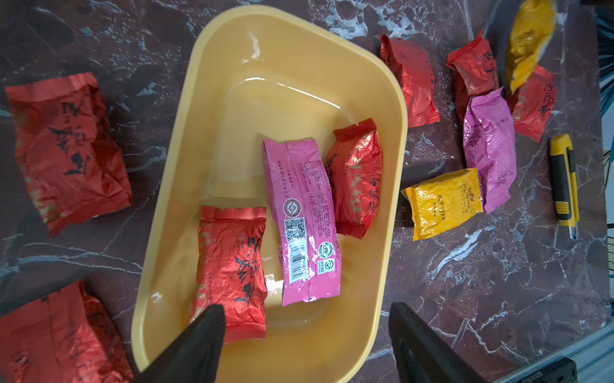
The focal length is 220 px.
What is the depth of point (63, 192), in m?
0.139
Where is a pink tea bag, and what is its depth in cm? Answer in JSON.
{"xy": [297, 178], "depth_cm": 18.8}
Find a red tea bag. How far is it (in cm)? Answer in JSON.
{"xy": [231, 283], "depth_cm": 16.2}
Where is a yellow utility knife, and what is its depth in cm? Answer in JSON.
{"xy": [561, 149], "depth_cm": 33.2}
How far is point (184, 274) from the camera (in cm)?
16.9
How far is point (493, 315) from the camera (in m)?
0.304
